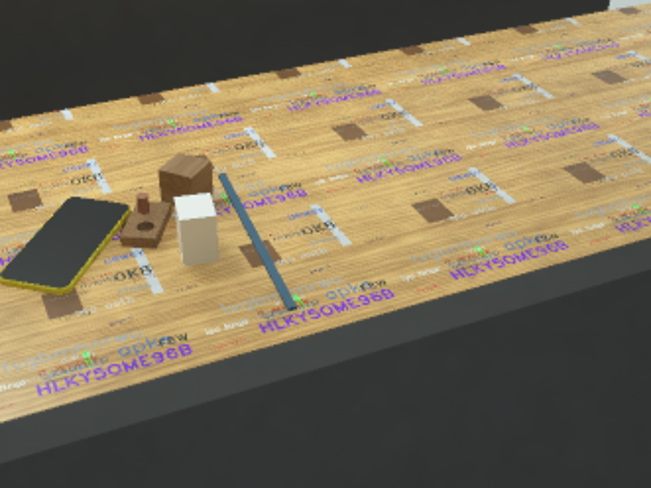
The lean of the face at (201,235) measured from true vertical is 0°.
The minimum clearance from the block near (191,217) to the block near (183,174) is 2.1in.
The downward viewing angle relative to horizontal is 34°.
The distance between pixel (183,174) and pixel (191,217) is 4.1in.
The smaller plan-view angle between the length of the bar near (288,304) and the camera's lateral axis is 70°.
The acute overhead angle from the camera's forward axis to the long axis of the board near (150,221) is 4°.
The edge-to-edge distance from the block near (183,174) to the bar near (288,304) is 0.5in.
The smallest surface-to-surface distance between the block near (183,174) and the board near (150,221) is 0.4in.
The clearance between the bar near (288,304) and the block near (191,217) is 1.4in.
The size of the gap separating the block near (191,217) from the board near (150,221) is 0.7in.
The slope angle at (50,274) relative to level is 0°.
